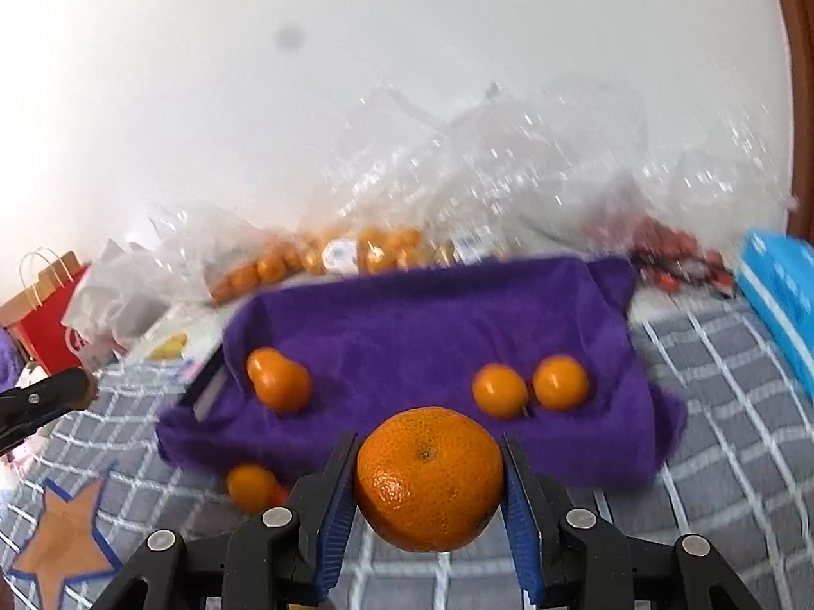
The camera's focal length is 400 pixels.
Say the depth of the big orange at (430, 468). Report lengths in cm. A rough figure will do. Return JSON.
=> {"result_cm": 9}
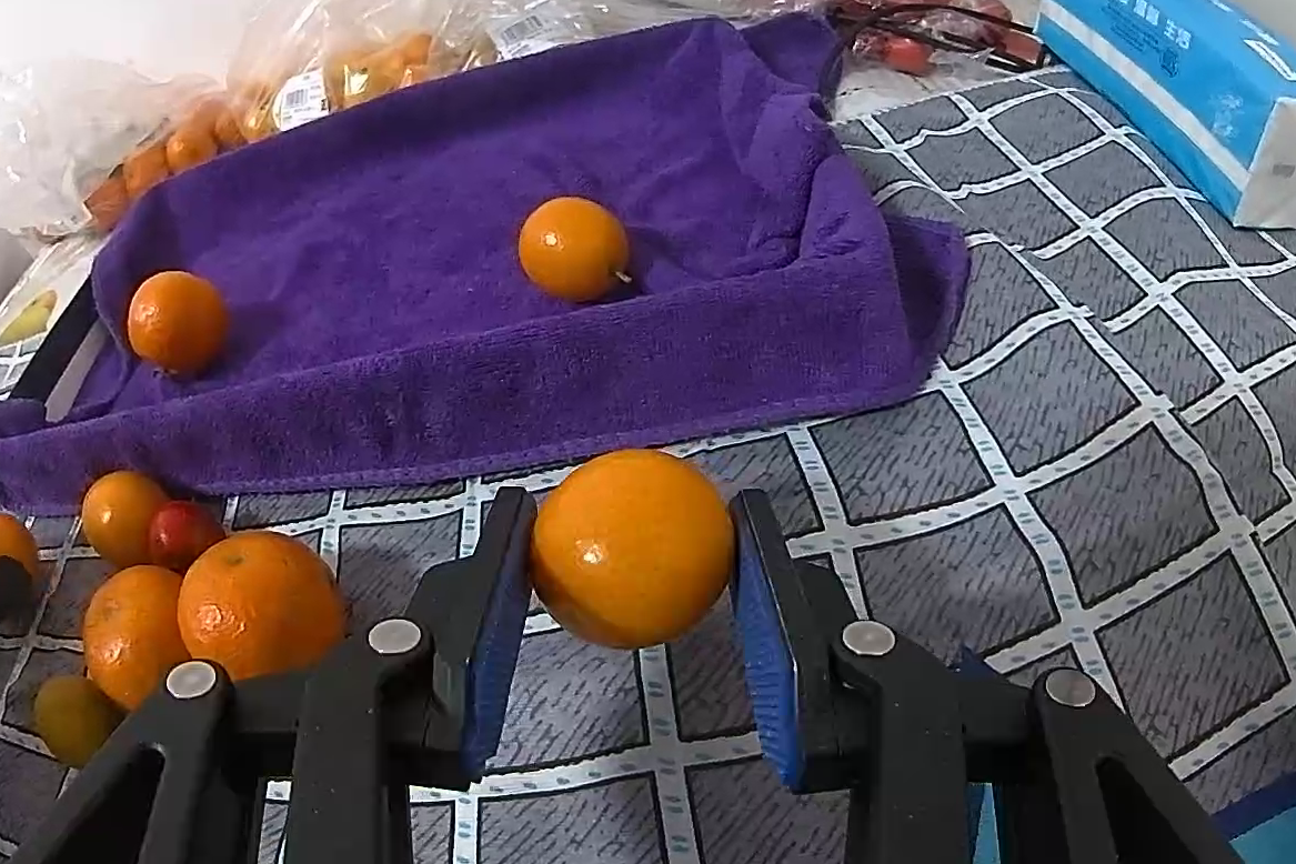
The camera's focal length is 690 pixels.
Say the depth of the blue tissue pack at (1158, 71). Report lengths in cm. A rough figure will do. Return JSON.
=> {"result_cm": 19}
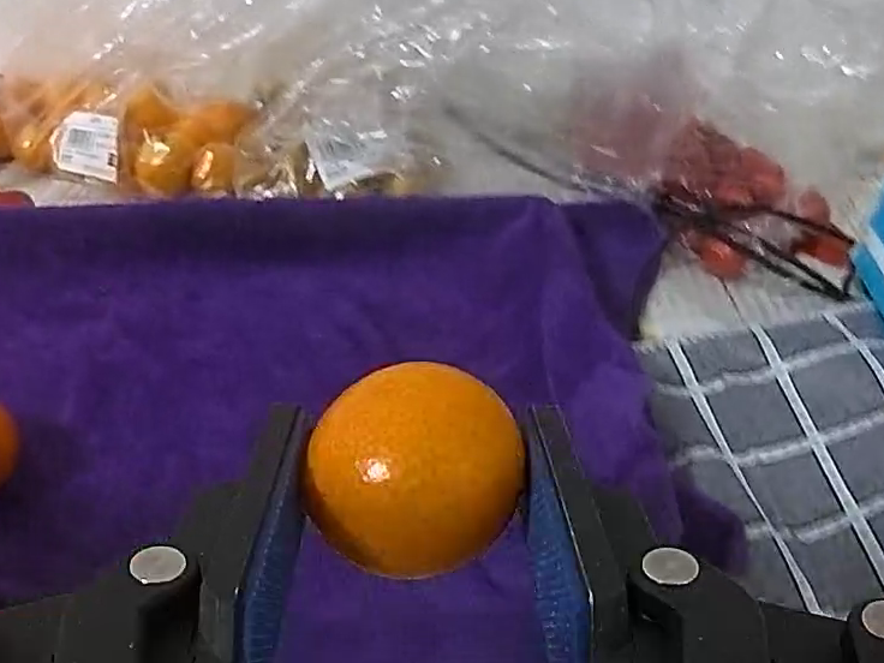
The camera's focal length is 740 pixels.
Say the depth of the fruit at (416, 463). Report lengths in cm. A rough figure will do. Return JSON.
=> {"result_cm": 10}
